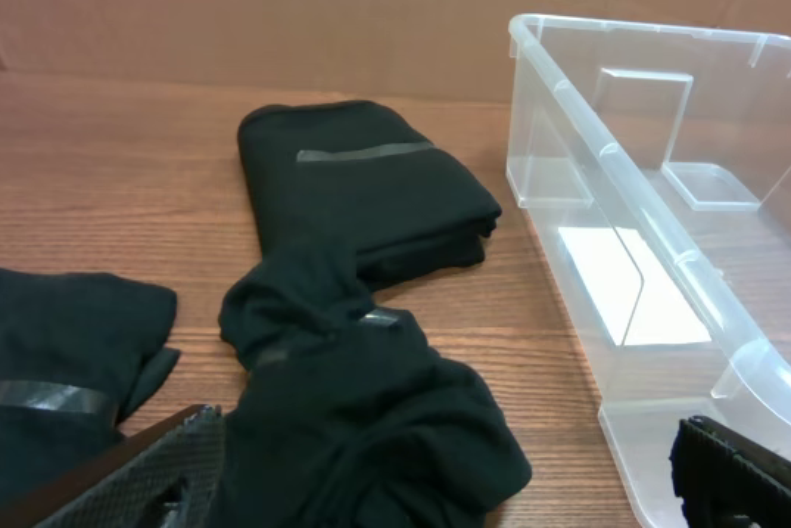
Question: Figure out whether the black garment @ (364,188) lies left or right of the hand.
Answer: left

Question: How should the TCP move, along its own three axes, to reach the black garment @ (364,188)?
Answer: 6.3 cm left, 2.8 cm down and 25.8 cm forward

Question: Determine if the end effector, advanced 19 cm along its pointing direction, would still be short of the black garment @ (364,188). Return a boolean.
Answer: True

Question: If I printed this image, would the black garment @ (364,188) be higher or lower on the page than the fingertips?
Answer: Higher

